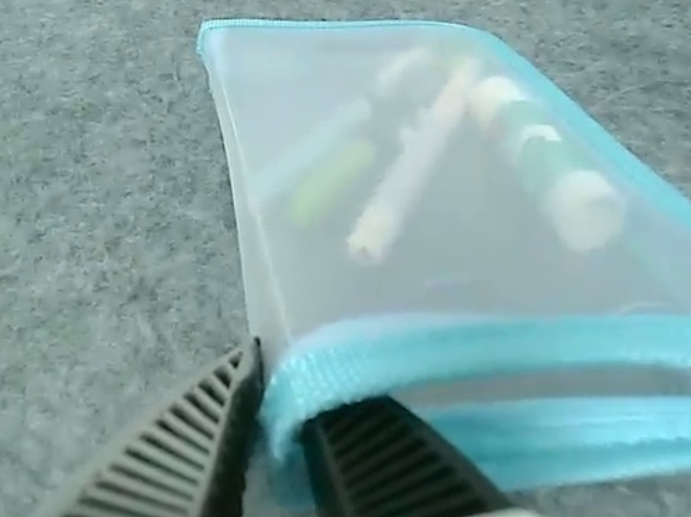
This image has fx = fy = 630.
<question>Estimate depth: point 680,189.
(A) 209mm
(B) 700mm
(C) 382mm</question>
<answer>(A) 209mm</answer>
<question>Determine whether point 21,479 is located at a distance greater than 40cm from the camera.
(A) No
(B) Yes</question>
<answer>(A) No</answer>
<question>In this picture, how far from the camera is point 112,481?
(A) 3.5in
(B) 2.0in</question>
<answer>(A) 3.5in</answer>
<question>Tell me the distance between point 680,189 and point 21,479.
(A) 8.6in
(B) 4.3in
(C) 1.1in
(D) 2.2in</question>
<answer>(A) 8.6in</answer>
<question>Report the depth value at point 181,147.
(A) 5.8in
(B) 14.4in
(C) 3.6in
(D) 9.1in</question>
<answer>(D) 9.1in</answer>
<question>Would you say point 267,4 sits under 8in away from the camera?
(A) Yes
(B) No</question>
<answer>(B) No</answer>
